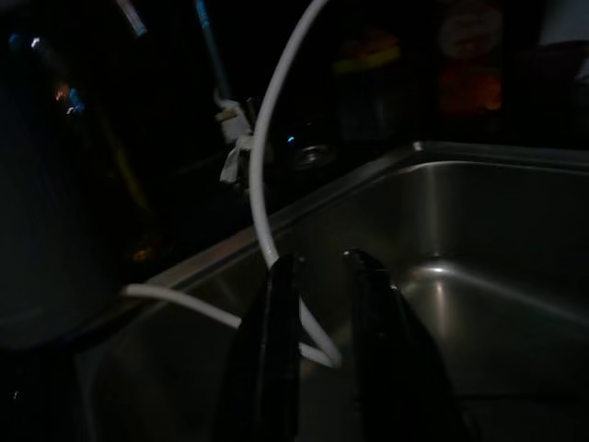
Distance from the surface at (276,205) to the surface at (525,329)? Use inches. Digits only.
13.8
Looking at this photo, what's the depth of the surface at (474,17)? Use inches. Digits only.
19.8
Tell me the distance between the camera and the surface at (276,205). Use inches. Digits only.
17.9
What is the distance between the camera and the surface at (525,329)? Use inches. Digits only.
18.6
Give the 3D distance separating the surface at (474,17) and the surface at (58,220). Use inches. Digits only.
21.5
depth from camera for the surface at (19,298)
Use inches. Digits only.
11.1
